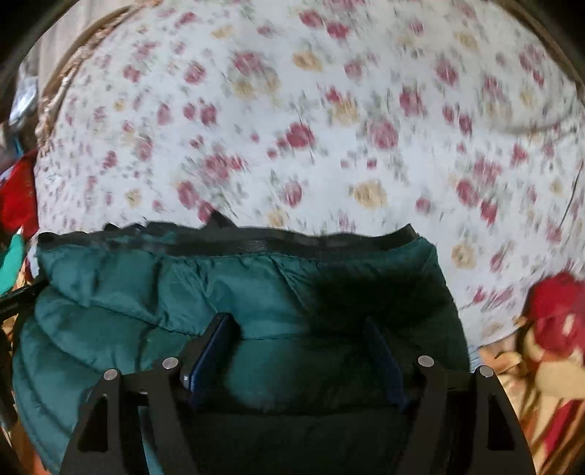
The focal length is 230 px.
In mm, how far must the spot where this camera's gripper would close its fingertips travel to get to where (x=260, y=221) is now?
94

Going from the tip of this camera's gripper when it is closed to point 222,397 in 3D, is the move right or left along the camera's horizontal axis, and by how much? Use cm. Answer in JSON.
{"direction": "left", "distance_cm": 3.2}

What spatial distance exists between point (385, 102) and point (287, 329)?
0.671 ft

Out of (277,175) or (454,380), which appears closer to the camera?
(454,380)

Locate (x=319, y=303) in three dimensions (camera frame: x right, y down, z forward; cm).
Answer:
(1.2, 2.3, 11.2)

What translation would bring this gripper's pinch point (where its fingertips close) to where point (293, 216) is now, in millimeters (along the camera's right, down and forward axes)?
(-2, -71, 53)

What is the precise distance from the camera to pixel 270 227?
18.2 centimetres

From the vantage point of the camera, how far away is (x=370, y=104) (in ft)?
0.53

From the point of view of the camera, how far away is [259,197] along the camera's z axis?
0.19m

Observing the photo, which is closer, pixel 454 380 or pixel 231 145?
pixel 454 380

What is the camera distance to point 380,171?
0.553ft

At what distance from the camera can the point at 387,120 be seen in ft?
0.54

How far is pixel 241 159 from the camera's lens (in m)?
0.18

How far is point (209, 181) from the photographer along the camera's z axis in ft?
0.62

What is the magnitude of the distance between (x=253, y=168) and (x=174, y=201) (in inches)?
3.53

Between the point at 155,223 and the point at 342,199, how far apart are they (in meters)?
0.18

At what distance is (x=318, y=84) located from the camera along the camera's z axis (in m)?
0.16

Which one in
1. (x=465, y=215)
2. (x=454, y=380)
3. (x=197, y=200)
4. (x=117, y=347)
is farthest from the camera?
(x=197, y=200)

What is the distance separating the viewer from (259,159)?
183mm

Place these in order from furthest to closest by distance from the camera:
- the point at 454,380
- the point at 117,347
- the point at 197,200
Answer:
1. the point at 197,200
2. the point at 117,347
3. the point at 454,380

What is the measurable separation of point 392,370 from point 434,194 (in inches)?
6.01

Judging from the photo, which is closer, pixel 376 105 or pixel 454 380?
pixel 454 380

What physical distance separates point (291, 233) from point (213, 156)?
0.11 meters

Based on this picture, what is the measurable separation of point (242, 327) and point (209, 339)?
26mm

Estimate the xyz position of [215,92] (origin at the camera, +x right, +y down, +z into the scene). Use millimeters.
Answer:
(-78, -163, 166)

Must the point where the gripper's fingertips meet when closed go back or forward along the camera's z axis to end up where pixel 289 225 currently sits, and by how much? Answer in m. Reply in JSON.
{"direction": "forward", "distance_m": 0.053}

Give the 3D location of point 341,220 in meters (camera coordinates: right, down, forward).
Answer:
(0.037, -0.031, 0.175)
